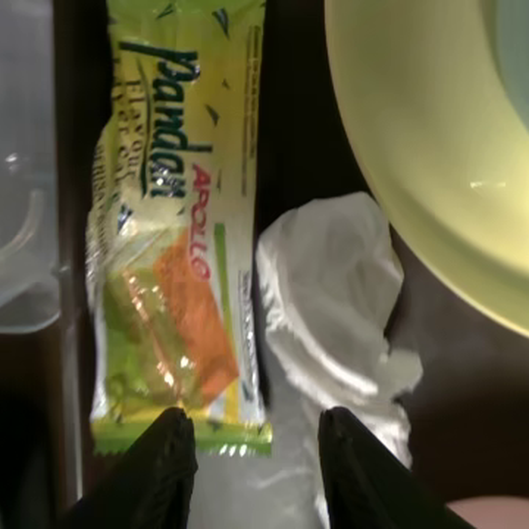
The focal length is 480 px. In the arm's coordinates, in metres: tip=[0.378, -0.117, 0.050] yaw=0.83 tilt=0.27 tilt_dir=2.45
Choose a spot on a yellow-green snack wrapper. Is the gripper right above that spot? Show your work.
Yellow-green snack wrapper: at (169, 228)
Where the gripper would land: (249, 350)
Offset right in the image ≈ -0.023 m
Offset up in the image ≈ 0.036 m
Image right, in the arm's axes = (cos(yaw), sin(yaw)) = (cos(0.83), sin(0.83)) = (0.675, 0.738)
Image up, in the arm's axes = (-sin(yaw), cos(yaw)) = (-0.738, 0.675)
Move = offset right × image right + offset up × image up = -0.023 × (0.675, 0.738) + 0.036 × (-0.738, 0.675) = (-0.042, 0.007) m
Goal = tip + move = (0.378, -0.117) + (-0.042, 0.007) = (0.336, -0.110) m
Distance to move = √((-0.042)² + 0.007²) = 0.043 m
Lined up (within 0.02 m)? 0.043 ≥ 0.02, so no
